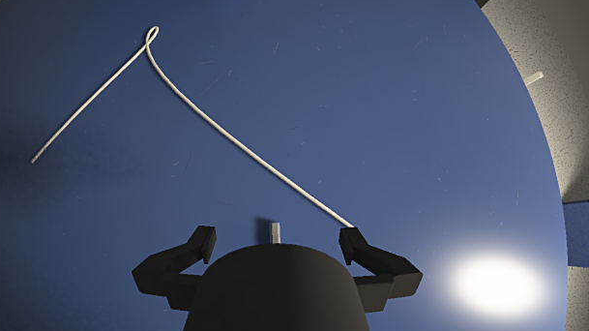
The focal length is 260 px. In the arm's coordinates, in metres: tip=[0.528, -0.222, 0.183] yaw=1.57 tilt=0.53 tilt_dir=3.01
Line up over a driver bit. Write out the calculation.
Driver bit: pixel (275, 232)
Spot straight below the gripper: (270, 228)
Offset right in the image ≈ 0.004 m
Offset up in the image ≈ -0.004 m
Image right, in the arm's axes = (cos(yaw), sin(yaw)) = (cos(1.57), sin(1.57)) = (0.001, 1.000)
Image up, in the arm's axes = (-sin(yaw), cos(yaw)) = (-1.000, 0.001)
Move = offset right · image right + offset up · image up = 0.004 · (0.001, 1.000) + (-0.004) · (-1.000, 0.001) = (0.004, 0.004) m
Goal = tip + move = (0.528, -0.222) + (0.004, 0.004) = (0.532, -0.218) m
Distance to move = √(0.004² + 0.004²) = 0.006 m
Lined up already (within 0.02 m)? 0.006 < 0.02, so yes
